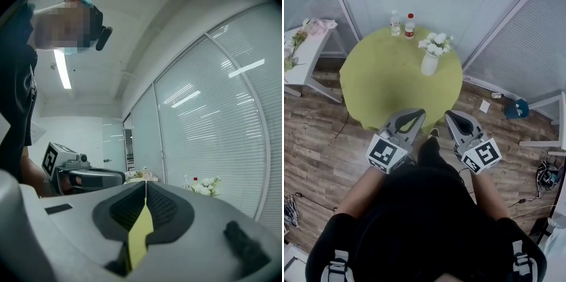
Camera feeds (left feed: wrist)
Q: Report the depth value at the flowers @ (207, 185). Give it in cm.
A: around 28.7 cm
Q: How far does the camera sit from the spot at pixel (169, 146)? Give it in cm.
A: around 107.0 cm
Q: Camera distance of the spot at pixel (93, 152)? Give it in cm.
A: around 259.8 cm
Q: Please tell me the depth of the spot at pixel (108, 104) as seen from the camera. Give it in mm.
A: around 3112 mm
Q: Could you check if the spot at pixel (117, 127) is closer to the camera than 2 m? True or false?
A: false
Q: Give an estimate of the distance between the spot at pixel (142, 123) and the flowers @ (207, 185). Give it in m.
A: around 1.569 m
